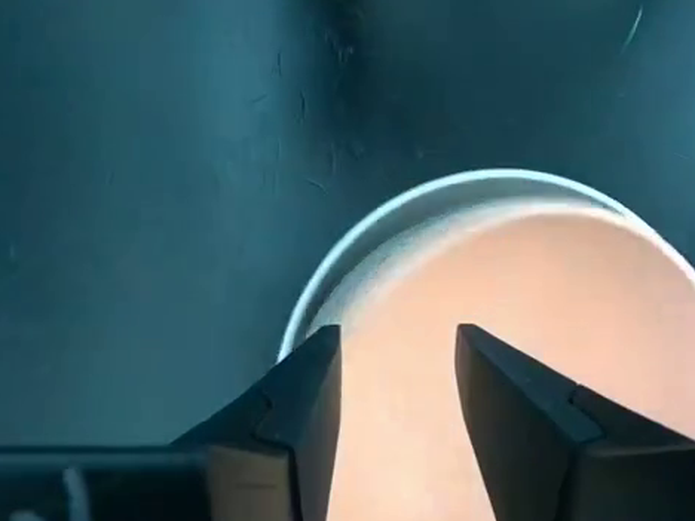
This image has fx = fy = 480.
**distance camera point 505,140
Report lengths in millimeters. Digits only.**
320

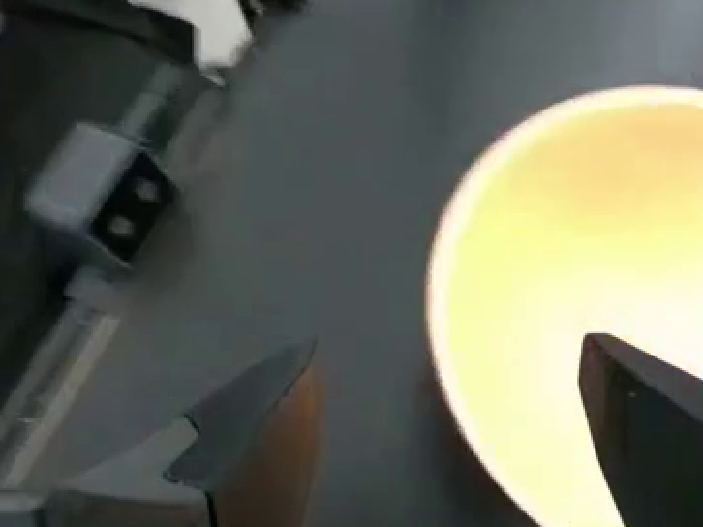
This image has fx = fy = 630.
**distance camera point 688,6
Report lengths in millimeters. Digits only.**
307

